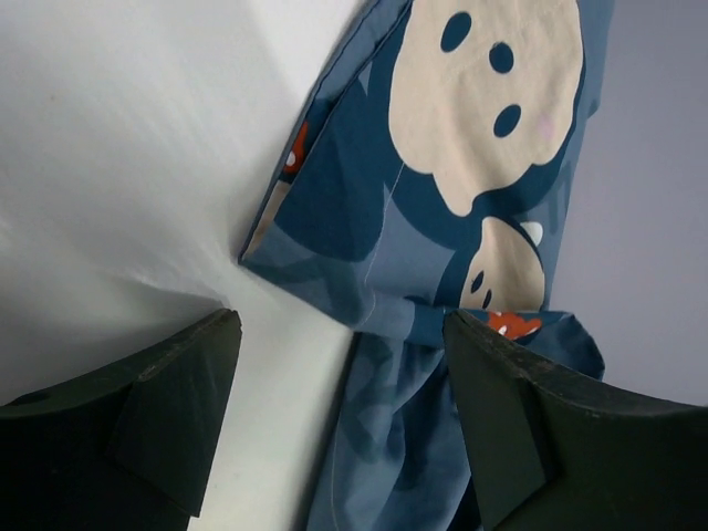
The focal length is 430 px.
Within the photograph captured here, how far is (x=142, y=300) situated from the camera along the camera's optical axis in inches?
4.74

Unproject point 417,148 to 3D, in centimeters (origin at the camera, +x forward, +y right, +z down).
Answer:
(20.8, 2.9, -5.9)

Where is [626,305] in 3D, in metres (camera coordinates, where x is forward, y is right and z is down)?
(0.570, 0.358, 0.045)

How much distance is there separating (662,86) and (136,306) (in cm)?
43.5

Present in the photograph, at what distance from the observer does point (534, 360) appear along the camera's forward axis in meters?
0.098

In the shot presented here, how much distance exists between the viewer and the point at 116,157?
0.104m

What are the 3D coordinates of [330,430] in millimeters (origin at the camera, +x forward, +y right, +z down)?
(230, -14, 85)

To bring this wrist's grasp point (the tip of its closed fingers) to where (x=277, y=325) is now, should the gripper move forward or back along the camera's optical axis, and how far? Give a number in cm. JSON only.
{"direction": "forward", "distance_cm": 2.1}

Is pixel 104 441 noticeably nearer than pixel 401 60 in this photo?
Yes

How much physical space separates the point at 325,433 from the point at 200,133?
0.546ft

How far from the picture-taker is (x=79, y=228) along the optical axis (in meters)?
0.102

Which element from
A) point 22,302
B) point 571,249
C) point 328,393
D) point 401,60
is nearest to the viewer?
point 22,302

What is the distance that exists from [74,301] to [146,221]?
0.086ft

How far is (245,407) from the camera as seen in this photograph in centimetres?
16.9

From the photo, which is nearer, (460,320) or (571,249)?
(460,320)

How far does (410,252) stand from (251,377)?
104mm

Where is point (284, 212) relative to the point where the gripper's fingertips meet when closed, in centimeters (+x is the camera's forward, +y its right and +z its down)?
(0.1, -1.9, -3.7)

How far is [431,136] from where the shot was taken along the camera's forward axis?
216 mm

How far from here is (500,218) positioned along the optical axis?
0.281m

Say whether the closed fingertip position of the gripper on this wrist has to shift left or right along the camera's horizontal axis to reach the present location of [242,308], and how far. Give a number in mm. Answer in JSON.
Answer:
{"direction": "left", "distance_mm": 35}

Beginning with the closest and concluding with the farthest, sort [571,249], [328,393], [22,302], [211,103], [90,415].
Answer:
[90,415]
[22,302]
[211,103]
[328,393]
[571,249]

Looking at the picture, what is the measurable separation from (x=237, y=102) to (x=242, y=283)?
5.9cm

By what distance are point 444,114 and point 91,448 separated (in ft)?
0.669

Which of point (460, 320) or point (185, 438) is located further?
point (460, 320)

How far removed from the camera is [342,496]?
21.7 centimetres

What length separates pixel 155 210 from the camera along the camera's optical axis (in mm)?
116

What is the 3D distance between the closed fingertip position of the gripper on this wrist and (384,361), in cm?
8.0
